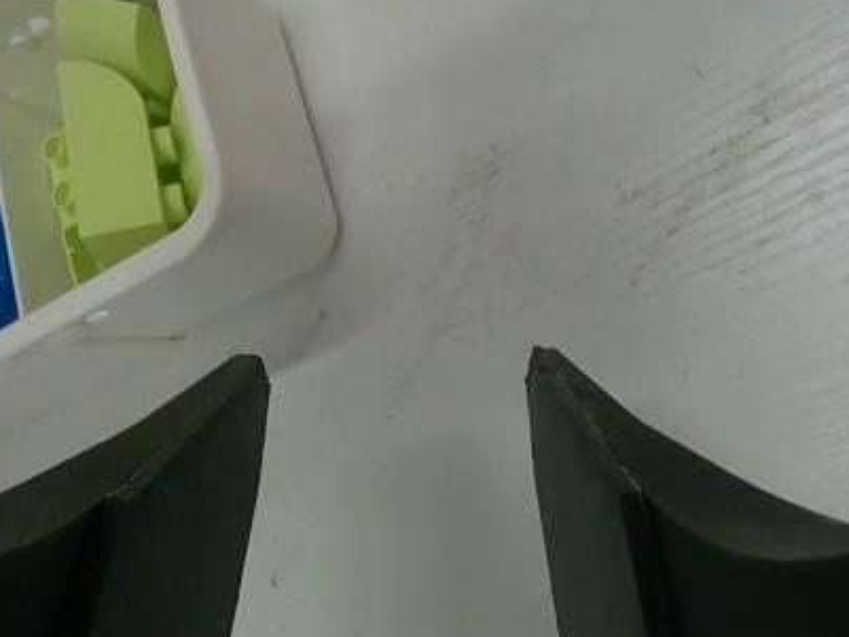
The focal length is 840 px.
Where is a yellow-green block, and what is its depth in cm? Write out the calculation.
Position in the image: (113, 176)
Edge pixels: (68, 168), (151, 151)
Span in the image = √((151 − 68)² + (168 − 151)²) = 85 px
Real span ≈ 1.9 cm
Depth = focal length × real span ÷ span in the image = 840 × 1.9 ÷ 85 = 18.8 cm
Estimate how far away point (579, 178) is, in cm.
19.7
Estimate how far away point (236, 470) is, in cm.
12.6
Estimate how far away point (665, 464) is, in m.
0.092
